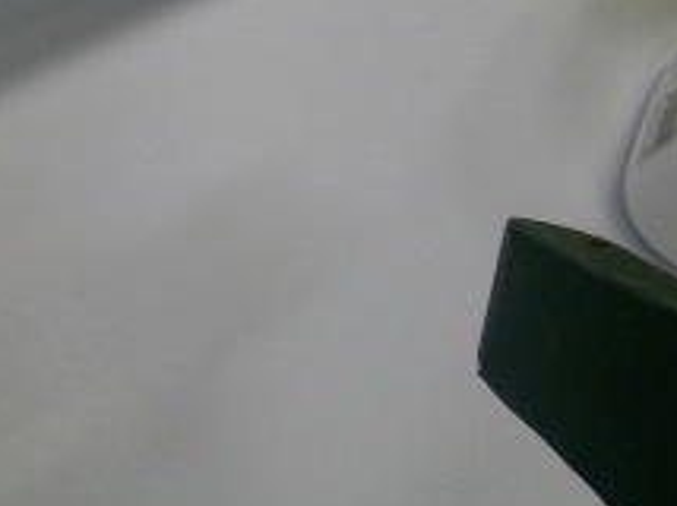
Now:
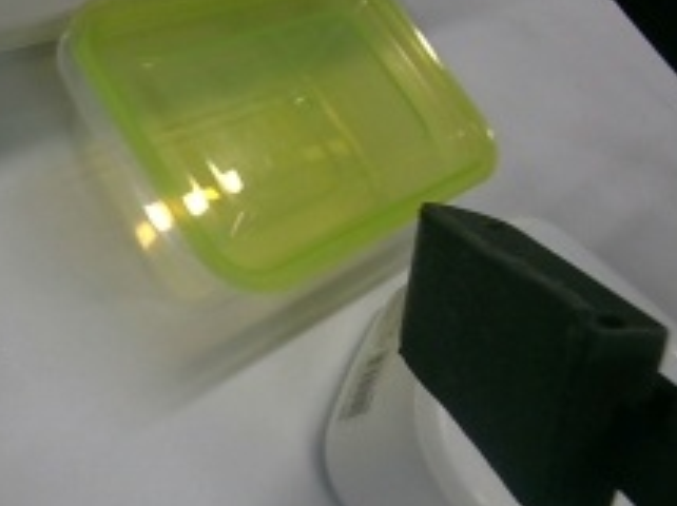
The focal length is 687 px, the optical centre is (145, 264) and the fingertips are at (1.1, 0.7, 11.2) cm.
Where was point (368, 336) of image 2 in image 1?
[665, 75]
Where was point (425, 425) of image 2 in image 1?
out of view
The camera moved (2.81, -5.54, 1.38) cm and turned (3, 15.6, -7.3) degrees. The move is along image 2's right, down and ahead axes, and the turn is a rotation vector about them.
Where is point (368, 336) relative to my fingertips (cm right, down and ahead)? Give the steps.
Match in image 1: (665, 75)
Lens distortion: small
With the camera's turn undone = (665, 75) rotated by (-3, -15.6, 7.3) degrees = (427, 184)
Shift in y = 184 - 336 = -152 px
Pixels from centre = 184 - 264 = -80 px
Depth = (focal length * move down - pixels from centre * move ahead) / shift = (687 * (-5.54) - (-80) * 1.38) / (-152) = (-3805.98 - (-110.4)) / (-152) = -3695.58 / (-152) = 24.3 cm
Right of the camera = (x - centre x) * depth / focal length = (368 - 145) * 24.3 / 687 = 7.9 cm
Down from the camera = (y - centre y) * depth / focal length = (336 - 264) * 24.3 / 687 = 2.5 cm
From the fingertips = (right, down, depth) - fingertips = (7.9, 2.5, 24.3) - (1.1, 0.7, 11.2) = (6.8, 1.8, 13.1) cm
Between the fingers? no
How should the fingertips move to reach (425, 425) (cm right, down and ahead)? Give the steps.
Match in image 1: out of view, so can't triangulate
Depth by eye ≈ 17.8 cm
Right of the camera = (x - centre x) * depth / focal length = (425 - 145) * 17.8 / 687 = 7.3 cm
Down from the camera = (y - centre y) * depth / focal length = (425 - 264) * 17.8 / 687 = 4.2 cm
From the fingertips = (right, down, depth) - fingertips = (7.3, 4.2, 17.8) - (1.1, 0.7, 11.2) = (6.2, 3.5, 6.6) cm
Between the fingers? no
